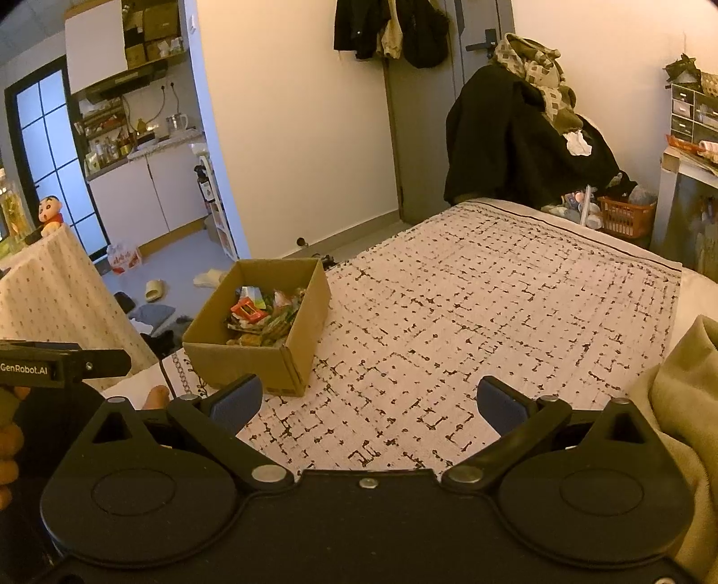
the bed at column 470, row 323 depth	46 cm.
